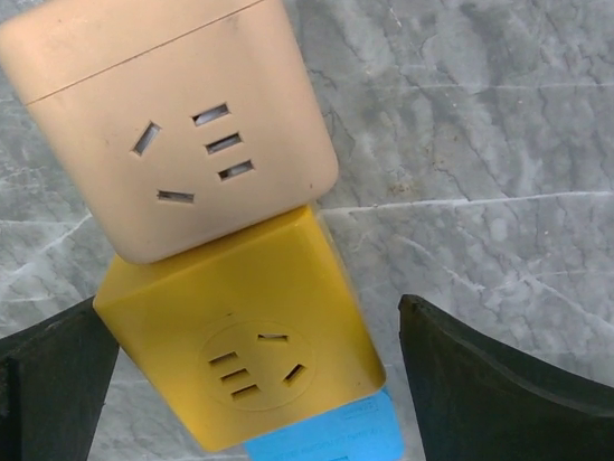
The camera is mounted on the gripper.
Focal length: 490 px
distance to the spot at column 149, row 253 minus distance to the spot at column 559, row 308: -10.0 centimetres.
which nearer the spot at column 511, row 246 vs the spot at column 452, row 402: The spot at column 452, row 402.
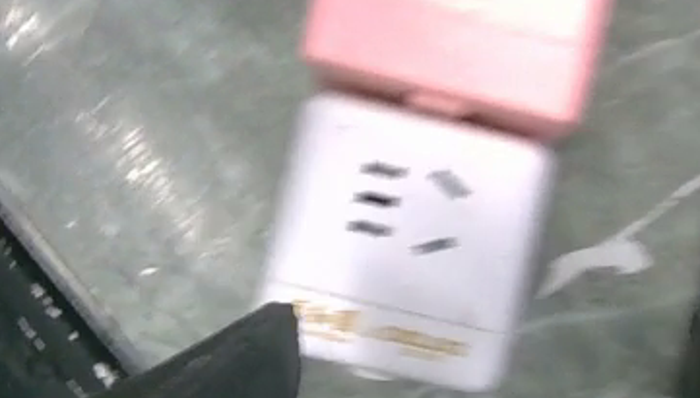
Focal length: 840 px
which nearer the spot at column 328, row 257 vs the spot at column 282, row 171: The spot at column 328, row 257.
